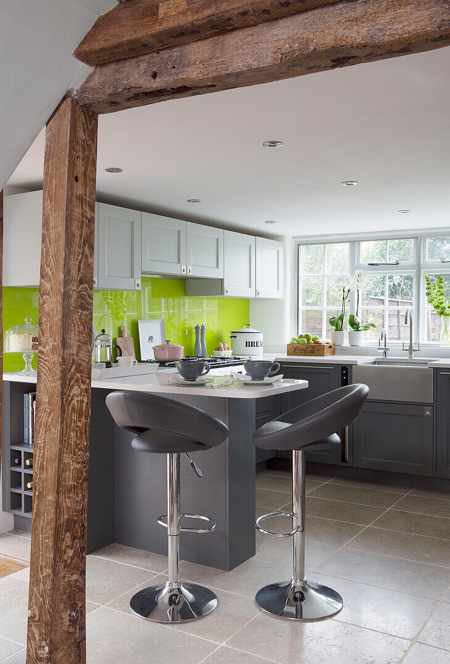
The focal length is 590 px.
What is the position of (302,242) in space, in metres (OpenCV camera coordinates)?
(0.81, -0.95, 6.19)

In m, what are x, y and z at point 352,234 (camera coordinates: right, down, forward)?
(1.28, -0.98, 5.88)

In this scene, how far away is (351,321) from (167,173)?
2790mm

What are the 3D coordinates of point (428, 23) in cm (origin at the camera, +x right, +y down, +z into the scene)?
(48, -72, 137)

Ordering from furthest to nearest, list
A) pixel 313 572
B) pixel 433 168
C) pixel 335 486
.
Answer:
pixel 335 486 > pixel 433 168 > pixel 313 572

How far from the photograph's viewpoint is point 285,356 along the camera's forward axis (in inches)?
211

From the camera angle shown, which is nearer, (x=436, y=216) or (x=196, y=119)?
(x=196, y=119)

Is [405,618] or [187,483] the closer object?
[405,618]

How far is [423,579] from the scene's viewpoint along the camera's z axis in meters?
2.88

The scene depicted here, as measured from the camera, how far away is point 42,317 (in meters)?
1.89

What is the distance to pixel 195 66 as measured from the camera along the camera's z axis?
168 centimetres

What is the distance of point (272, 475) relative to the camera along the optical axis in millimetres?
4922

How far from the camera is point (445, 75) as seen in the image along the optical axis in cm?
221

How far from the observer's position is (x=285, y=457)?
5.09 meters

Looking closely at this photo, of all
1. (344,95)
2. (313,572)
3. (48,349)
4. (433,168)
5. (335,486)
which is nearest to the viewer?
(48,349)

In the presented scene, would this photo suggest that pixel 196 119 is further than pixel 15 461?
No

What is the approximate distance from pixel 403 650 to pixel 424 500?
2.11m

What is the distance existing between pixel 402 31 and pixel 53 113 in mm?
1090

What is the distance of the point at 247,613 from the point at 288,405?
2684mm

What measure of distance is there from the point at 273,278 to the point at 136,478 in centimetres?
313

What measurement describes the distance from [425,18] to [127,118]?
1577 mm

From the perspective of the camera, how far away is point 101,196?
427 centimetres

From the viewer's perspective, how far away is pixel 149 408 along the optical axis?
7.75 ft
